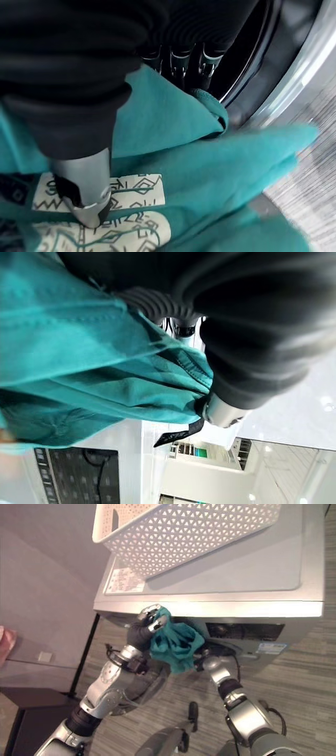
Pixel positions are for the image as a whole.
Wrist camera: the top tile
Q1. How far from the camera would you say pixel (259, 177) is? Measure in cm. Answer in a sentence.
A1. The distance from the camera to pixel (259, 177) is 13.3 cm.

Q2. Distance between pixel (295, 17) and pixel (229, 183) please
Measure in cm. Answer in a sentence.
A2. Taking depth into account, pixel (295, 17) and pixel (229, 183) are 24.1 cm apart.

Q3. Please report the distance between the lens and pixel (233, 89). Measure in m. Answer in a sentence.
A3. In this image, the depth of pixel (233, 89) is roughly 0.309 m.

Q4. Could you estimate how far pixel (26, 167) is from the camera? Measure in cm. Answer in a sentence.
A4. The distance from the camera to pixel (26, 167) is 7.5 cm.

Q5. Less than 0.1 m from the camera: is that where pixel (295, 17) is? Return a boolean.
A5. false

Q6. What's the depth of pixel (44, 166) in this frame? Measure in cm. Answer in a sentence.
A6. Pixel (44, 166) appears at a camera distance of 7.8 cm.

